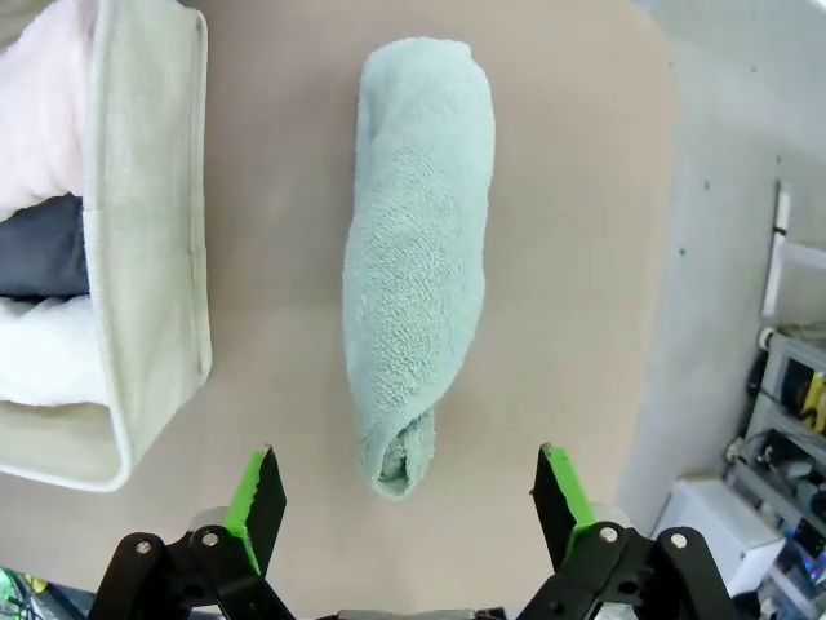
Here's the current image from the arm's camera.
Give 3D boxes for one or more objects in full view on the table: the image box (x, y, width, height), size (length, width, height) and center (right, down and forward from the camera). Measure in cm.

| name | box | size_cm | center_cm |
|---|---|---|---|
| rolled light green towel | [343, 39, 151, 460] | [19.2, 7.8, 19.8] | [0.9, -5.6, 22.0] |

